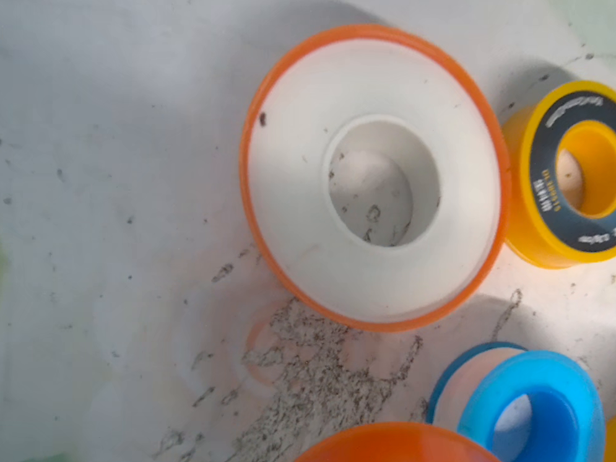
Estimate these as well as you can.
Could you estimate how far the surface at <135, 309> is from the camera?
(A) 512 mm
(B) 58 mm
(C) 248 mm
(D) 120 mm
(D) 120 mm
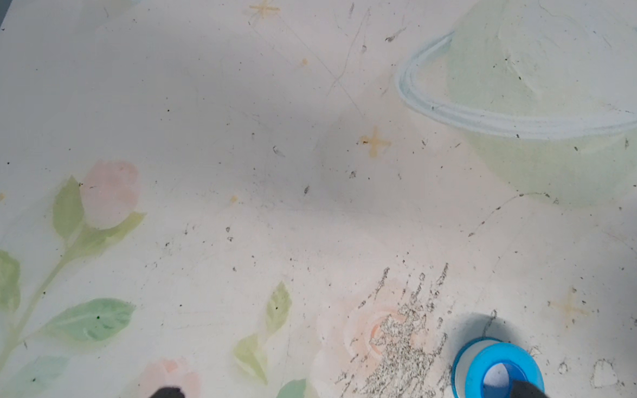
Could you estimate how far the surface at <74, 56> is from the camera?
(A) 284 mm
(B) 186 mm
(A) 284 mm
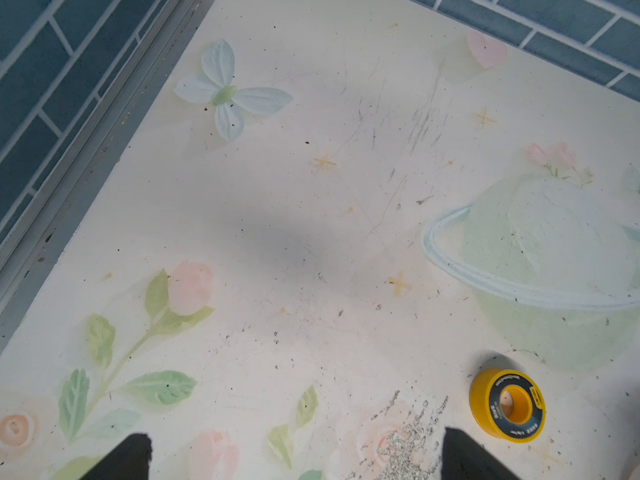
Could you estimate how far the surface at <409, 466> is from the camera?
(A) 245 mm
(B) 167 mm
(A) 245 mm
